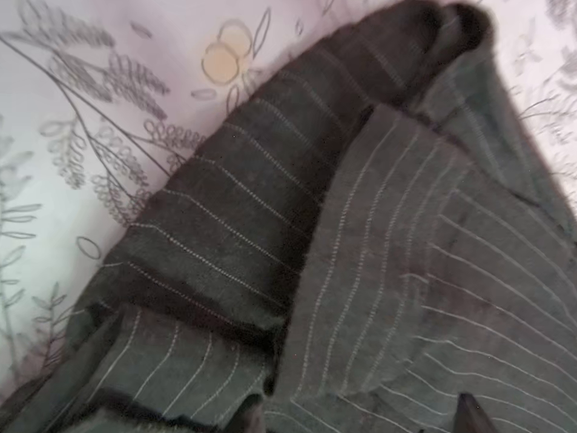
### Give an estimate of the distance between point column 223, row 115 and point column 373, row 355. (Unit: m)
0.092 metres

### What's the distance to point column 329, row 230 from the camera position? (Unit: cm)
12.8 centimetres

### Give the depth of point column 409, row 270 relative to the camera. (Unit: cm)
14.7 centimetres

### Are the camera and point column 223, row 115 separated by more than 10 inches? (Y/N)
N

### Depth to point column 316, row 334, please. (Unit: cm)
13.4 centimetres

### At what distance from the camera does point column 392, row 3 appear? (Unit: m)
0.124 metres

